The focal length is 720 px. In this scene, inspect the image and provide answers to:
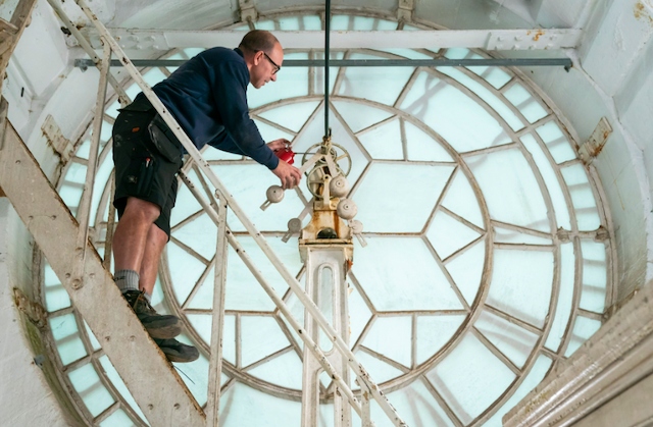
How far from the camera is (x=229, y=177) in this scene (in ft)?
19.2

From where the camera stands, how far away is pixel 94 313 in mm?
2764

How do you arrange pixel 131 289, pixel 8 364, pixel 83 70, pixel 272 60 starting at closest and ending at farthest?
pixel 131 289 < pixel 272 60 < pixel 8 364 < pixel 83 70

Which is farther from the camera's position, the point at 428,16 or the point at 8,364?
the point at 428,16

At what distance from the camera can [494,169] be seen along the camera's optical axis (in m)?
5.83

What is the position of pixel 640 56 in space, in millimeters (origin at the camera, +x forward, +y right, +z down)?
(5000, 2187, -1095)

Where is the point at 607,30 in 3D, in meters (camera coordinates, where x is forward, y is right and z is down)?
(5.18, 2.03, -1.33)

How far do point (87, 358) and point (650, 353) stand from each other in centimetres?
457

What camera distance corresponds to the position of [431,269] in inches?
221

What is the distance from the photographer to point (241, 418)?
531cm

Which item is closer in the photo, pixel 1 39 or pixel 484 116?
pixel 1 39

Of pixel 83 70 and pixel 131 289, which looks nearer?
pixel 131 289

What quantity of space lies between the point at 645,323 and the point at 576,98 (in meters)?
4.61

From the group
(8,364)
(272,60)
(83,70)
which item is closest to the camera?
(272,60)

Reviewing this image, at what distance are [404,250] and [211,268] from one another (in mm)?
1524

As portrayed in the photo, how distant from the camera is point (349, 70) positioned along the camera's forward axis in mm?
6125

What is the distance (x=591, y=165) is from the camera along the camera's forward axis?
18.8ft

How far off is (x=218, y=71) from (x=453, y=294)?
115 inches

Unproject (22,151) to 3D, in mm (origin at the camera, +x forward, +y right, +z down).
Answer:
(3121, -1321, -271)

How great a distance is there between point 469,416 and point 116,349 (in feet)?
10.8

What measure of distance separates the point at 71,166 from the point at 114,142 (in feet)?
8.71

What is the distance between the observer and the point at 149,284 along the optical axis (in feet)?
10.8

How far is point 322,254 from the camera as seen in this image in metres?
4.55
